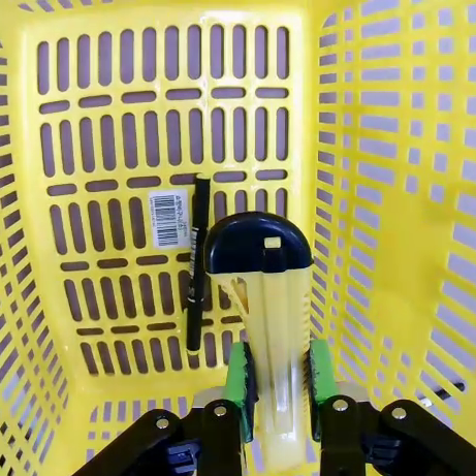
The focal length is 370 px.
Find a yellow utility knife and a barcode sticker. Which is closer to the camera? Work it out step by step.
Yellow utility knife: pixel (268, 311), depth ≈ 12.6 cm
Barcode sticker: pixel (170, 217), depth ≈ 23.5 cm
Depths: 12.6 < 23.5
Closer to the camera: yellow utility knife
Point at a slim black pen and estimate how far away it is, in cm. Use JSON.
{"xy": [194, 263], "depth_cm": 24.6}
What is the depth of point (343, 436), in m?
0.094
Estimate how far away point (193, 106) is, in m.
0.211
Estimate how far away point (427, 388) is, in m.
0.162
